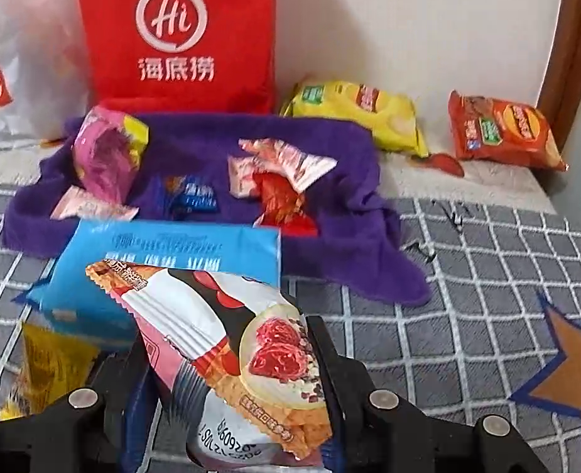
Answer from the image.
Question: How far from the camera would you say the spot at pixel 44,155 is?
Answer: 424 millimetres.

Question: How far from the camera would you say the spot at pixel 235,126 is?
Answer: 439 millimetres.

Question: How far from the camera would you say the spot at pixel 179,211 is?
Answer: 347 millimetres.

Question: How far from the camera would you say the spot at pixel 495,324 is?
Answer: 288 millimetres.

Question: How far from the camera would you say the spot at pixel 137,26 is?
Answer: 374 millimetres.

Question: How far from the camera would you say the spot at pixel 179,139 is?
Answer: 437 millimetres.

